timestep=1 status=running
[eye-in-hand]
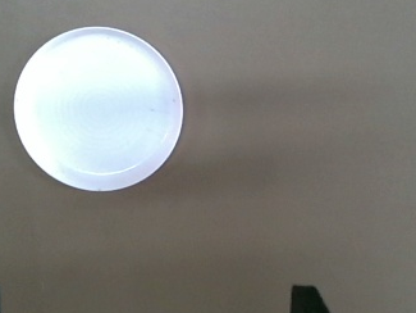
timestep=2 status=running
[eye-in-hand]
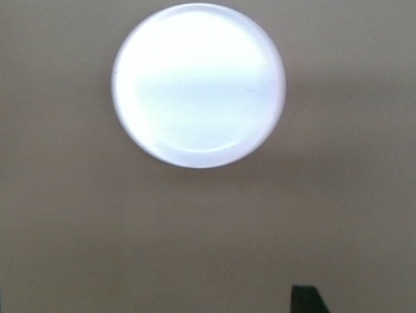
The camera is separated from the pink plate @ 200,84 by 56.2 cm.
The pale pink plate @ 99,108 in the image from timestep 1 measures 18.6 cm across.
